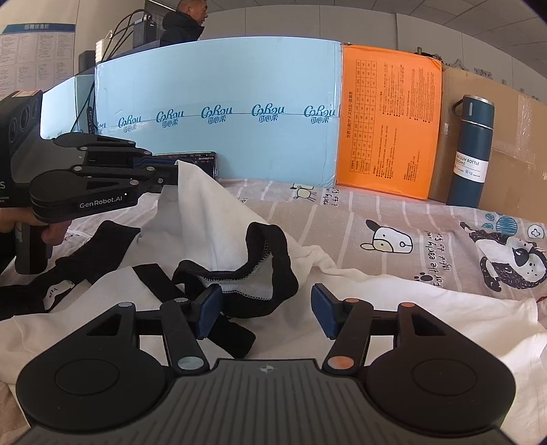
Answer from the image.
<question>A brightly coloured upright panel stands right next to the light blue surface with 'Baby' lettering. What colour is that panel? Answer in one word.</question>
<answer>Orange</answer>
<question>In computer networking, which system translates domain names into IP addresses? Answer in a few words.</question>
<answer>Domain Name System (DNS)</answer>
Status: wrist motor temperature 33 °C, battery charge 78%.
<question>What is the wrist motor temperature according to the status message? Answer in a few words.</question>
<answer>33 °C</answer>
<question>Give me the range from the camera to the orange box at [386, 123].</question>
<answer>42.0 cm</answer>
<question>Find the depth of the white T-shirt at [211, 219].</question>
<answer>19.0 cm</answer>
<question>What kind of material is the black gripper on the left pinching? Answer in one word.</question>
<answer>Fabric</answer>
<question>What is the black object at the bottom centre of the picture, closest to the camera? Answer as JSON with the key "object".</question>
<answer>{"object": "game controller"}</answer>
